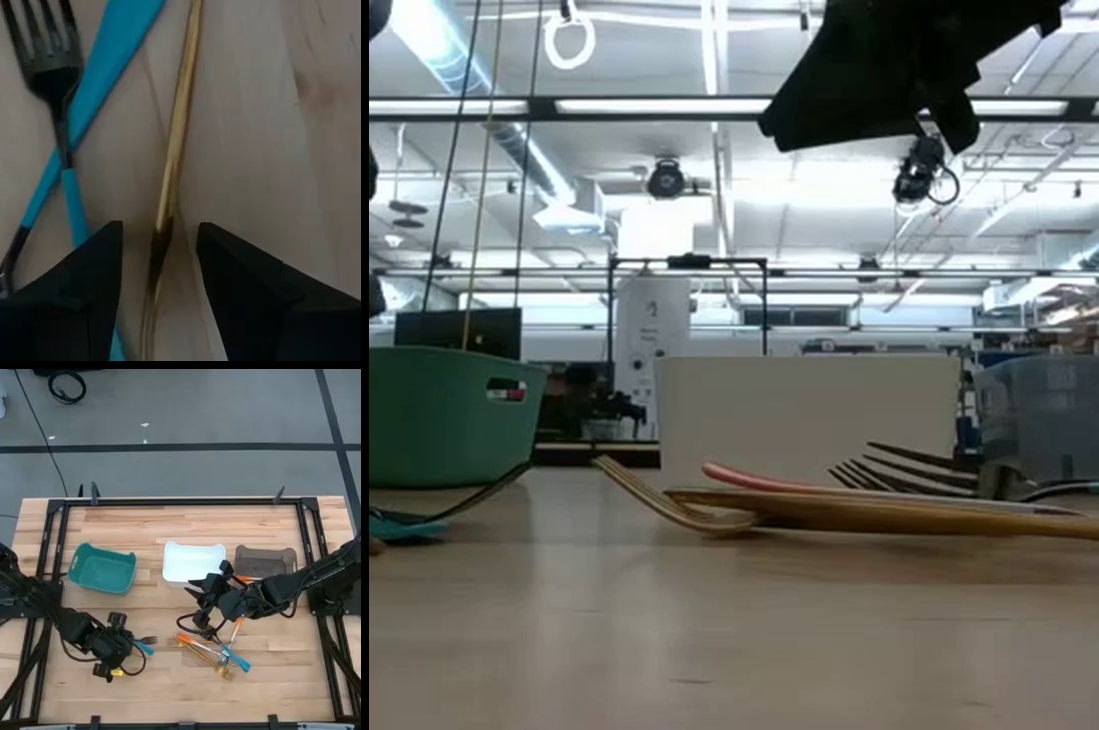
alignment move for the thin gold utensil handle @ (175, 130) in cm? A rough figure will do.
Answer: Right: 0 centimeters, then up: 3 centimeters.
After going 2.4 centimeters forward, am I still short of the thin gold utensil handle @ (175, 130)?
Answer: No.
